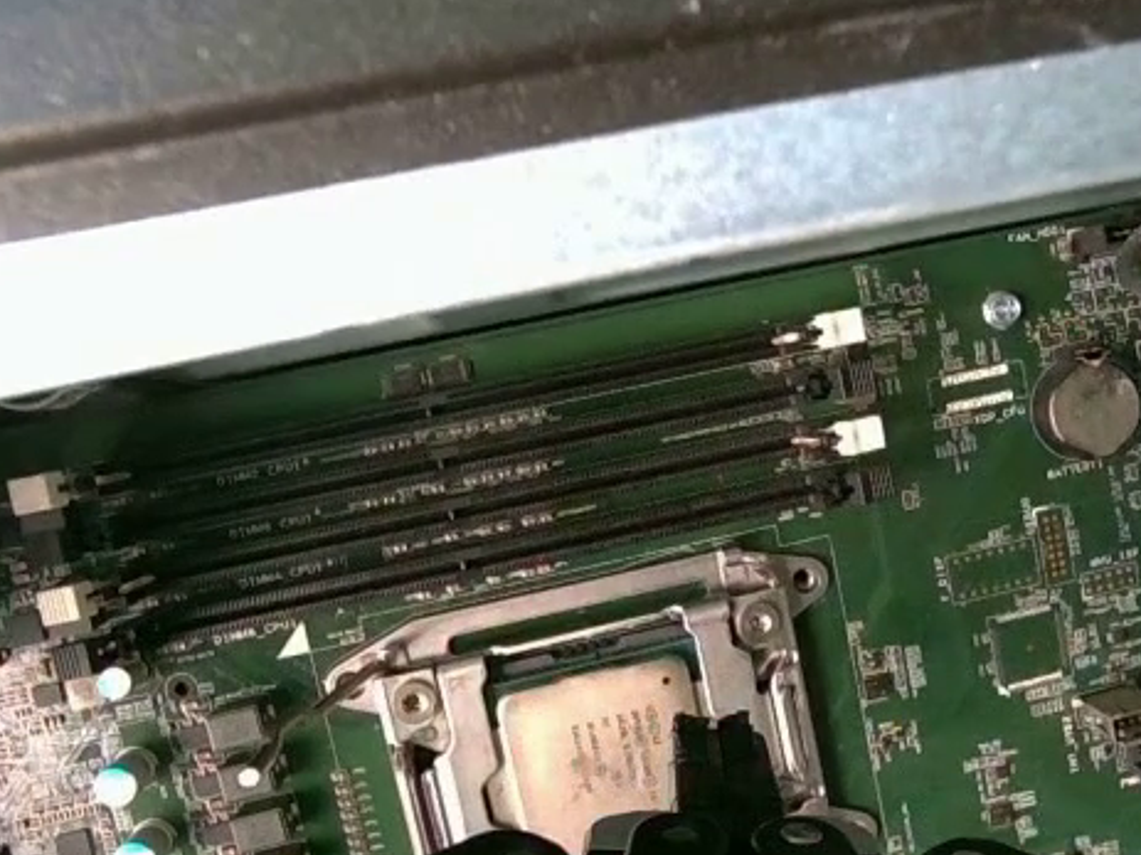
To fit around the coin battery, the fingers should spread 23mm.
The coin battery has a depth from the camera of 205mm.
